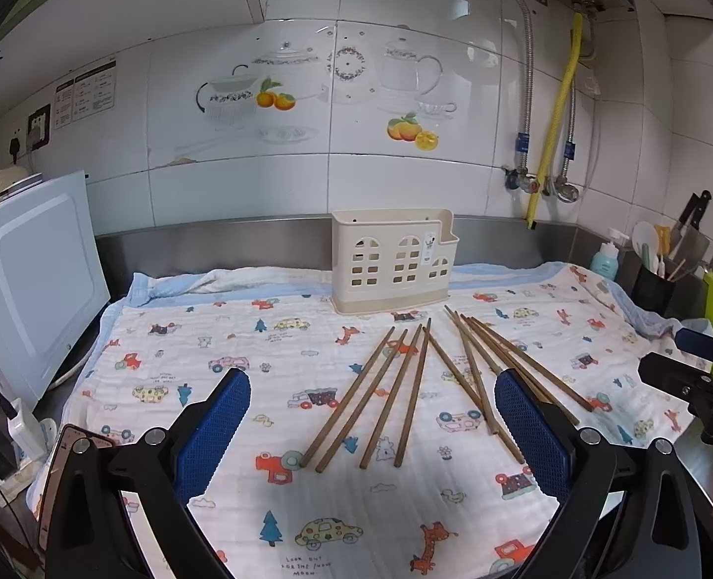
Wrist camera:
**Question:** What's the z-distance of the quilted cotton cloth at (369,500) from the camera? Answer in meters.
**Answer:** The camera is 0.207 meters from the quilted cotton cloth at (369,500).

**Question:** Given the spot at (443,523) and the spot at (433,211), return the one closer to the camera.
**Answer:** the spot at (443,523)

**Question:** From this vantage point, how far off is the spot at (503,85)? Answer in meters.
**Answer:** Around 0.461 meters.

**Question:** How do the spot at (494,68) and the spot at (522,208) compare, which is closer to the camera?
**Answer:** Going with the spot at (494,68).

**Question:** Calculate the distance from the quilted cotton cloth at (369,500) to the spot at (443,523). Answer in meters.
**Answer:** About 0.064 meters.

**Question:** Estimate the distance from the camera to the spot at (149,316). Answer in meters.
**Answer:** Close to 0.413 meters.

